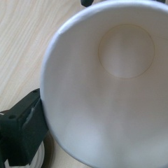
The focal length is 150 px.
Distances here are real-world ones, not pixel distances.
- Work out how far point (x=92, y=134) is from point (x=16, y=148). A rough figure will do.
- ~0.04 metres
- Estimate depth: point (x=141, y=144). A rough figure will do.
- ~0.09 metres
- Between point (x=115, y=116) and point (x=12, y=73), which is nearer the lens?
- point (x=115, y=116)
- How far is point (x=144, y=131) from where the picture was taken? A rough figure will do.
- ~0.09 metres
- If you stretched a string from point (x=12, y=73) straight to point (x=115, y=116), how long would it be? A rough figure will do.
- ~0.20 metres
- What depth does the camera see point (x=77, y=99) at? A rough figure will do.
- ~0.10 metres
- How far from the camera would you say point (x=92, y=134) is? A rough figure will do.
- ~0.09 metres
